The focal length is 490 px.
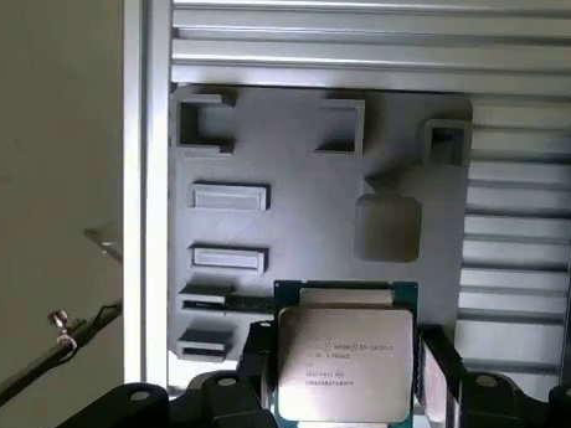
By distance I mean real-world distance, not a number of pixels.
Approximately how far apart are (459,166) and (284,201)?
12.6 cm

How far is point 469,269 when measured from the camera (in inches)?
13.86

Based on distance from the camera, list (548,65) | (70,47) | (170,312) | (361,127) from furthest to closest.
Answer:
(70,47)
(170,312)
(548,65)
(361,127)

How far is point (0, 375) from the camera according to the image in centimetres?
137.8

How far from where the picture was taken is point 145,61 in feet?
1.20

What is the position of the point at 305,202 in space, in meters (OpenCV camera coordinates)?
(0.015, -0.008, 0.352)

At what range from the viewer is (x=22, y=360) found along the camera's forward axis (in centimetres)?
136.1

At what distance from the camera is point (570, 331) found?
33.5 cm

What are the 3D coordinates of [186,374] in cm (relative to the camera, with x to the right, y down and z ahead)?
(-7.6, 12.4, 38.5)

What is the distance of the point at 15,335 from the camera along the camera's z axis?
1355mm

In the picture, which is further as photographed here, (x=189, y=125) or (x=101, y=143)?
(x=101, y=143)

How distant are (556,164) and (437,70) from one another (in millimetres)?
107

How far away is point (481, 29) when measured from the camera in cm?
33.1

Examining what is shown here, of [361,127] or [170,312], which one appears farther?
[170,312]

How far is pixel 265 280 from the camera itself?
362 millimetres

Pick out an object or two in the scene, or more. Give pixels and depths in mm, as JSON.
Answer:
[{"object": "cpu", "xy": [341, 355], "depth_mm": 138}]

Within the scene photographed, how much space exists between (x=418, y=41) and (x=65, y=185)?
1.16 metres

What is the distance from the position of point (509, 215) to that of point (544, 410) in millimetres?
268
